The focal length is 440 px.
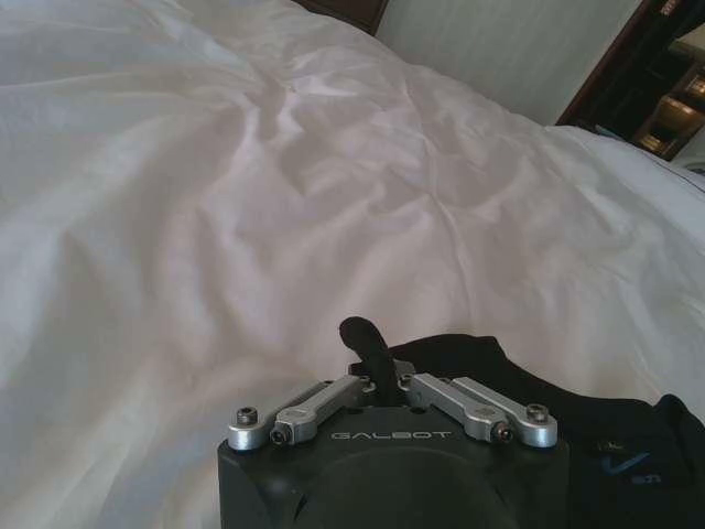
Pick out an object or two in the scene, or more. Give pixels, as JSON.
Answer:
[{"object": "black cloth", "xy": [529, 398]}]

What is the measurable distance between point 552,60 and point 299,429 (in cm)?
350.8

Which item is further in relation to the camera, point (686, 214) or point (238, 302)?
point (686, 214)

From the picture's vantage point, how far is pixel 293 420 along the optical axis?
132mm

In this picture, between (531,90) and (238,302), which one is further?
(531,90)

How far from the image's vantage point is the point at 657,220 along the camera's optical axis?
0.77 m

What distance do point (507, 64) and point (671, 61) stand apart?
3.278ft

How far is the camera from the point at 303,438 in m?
0.13

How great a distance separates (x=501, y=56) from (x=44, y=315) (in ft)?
11.03

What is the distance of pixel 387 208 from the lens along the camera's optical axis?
38.8 centimetres

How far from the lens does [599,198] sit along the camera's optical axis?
77.5cm

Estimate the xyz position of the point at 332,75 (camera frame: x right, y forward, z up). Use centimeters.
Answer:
(-3.4, 67.4, 30.4)

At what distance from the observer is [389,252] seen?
1.110 ft

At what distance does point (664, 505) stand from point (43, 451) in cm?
30.1

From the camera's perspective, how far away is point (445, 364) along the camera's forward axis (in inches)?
9.87

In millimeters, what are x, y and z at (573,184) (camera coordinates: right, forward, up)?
(417, 823, 164)

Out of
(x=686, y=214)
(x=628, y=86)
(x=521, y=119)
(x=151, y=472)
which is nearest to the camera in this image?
(x=151, y=472)

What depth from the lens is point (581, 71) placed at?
3023 mm
